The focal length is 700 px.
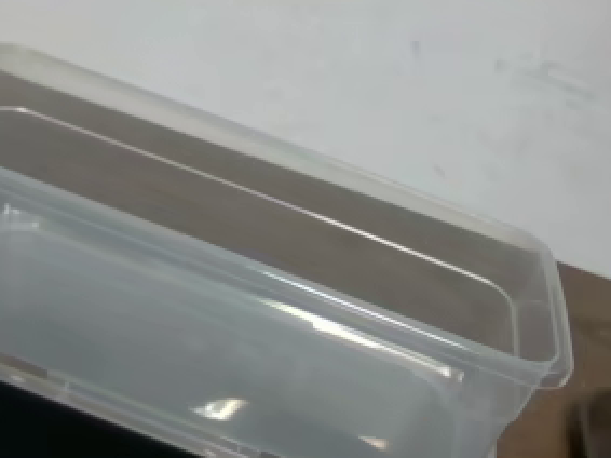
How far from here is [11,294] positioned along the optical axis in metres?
0.331

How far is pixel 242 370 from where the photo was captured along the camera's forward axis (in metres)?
0.312

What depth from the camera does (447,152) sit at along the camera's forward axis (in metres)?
0.593

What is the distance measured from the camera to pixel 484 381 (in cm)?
27.8

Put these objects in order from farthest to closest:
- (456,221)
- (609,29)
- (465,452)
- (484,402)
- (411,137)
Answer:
(411,137) > (609,29) > (456,221) > (465,452) > (484,402)

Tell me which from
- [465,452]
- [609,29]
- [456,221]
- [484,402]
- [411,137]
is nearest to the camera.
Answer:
[484,402]

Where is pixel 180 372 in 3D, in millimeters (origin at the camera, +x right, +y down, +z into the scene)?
(-57, 66, 321)

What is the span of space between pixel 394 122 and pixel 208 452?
355 millimetres

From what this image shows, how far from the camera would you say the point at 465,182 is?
602mm

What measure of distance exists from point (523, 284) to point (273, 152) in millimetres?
154

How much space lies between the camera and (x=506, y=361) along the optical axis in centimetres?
26.7

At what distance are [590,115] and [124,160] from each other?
0.367 metres

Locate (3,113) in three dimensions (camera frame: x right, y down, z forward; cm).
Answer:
(-16.6, -6.3, 39.7)

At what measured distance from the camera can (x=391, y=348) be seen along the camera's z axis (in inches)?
11.26

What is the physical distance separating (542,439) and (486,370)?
0.491ft

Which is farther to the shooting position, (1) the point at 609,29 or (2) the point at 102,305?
(1) the point at 609,29

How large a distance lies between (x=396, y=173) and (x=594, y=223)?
0.176 metres

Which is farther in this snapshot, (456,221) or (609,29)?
(609,29)

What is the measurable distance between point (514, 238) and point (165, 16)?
1.171 feet

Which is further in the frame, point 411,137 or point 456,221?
point 411,137

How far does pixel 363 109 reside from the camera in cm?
59.1

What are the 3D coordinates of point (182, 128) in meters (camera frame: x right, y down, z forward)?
(-0.068, -0.055, 0.402)

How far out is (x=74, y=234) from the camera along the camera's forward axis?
12.26 inches
